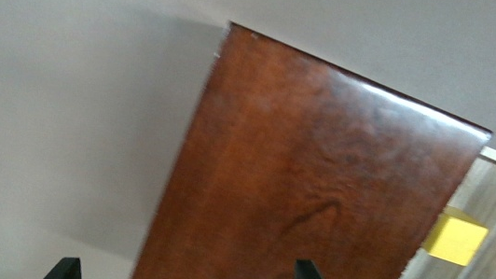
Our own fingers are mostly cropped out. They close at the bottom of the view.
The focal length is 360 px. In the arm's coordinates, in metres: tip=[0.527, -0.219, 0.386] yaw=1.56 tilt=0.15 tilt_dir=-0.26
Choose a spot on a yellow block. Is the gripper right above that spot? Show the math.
Yellow block: at (454, 240)
Where the gripper would land: (205, 163)
Gap right in the image ≈ 0.270 m
Gap up in the image ≈ -0.103 m
Image right, in the arm's axes = (cos(yaw), sin(yaw)) = (cos(1.56), sin(1.56)) = (0.011, 1.000)
Image up, in the arm's axes = (-sin(yaw), cos(yaw)) = (-1.000, 0.011)
Move = gap right × image right + gap up × image up = 0.270 × (0.011, 1.000) + (-0.103) × (-1.000, 0.011) = (0.106, 0.269) m
New position = tip + move = (0.527, -0.219) + (0.106, 0.269) = (0.633, 0.050) m
Distance to move = √(0.106² + 0.269²) = 0.289 m
Lined up (within 0.02 m)? 0.289 ≥ 0.02, so no
